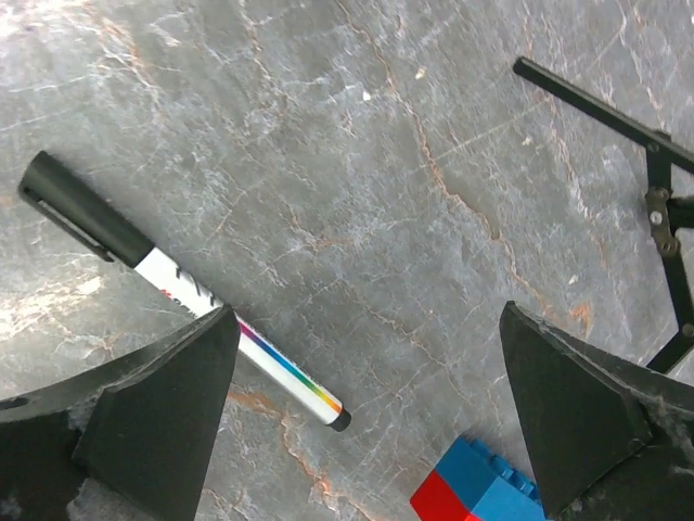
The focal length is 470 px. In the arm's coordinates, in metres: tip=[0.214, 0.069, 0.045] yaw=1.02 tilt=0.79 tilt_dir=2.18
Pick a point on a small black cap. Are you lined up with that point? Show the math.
Small black cap: pixel (345, 418)
Spot straight below the gripper: (332, 289)
Gap right in the image ≈ 0.003 m
Gap up in the image ≈ -0.052 m
Image right, in the arm's axes = (cos(yaw), sin(yaw)) = (cos(1.02), sin(1.02)) = (0.523, 0.852)
Image up, in the arm's axes = (-sin(yaw), cos(yaw)) = (-0.852, 0.523)
Move = gap right · image right + gap up · image up = 0.003 · (0.523, 0.852) + (-0.052) · (-0.852, 0.523) = (0.046, -0.025) m
Target = tip + move = (0.214, 0.069) + (0.046, -0.025) = (0.260, 0.044) m
Length of the move = √(0.046² + (-0.025)²) = 0.052 m
Lined up (within 0.02 m)? 0.052 ≥ 0.02, so no
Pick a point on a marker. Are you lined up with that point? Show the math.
Marker: pixel (54, 190)
Spot straight below the gripper: (332, 289)
Gap right in the image ≈ -0.088 m
Gap up in the image ≈ 0.040 m
Image right, in the arm's axes = (cos(yaw), sin(yaw)) = (cos(1.02), sin(1.02)) = (0.523, 0.852)
Image up, in the arm's axes = (-sin(yaw), cos(yaw)) = (-0.852, 0.523)
Move = gap right · image right + gap up · image up = -0.088 · (0.523, 0.852) + 0.040 · (-0.852, 0.523) = (-0.080, -0.054) m
Target = tip + move = (0.214, 0.069) + (-0.080, -0.054) = (0.134, 0.015) m
Length of the move = √((-0.080)² + (-0.054)²) = 0.097 m
Lined up (within 0.02 m)? 0.097 ≥ 0.02, so no
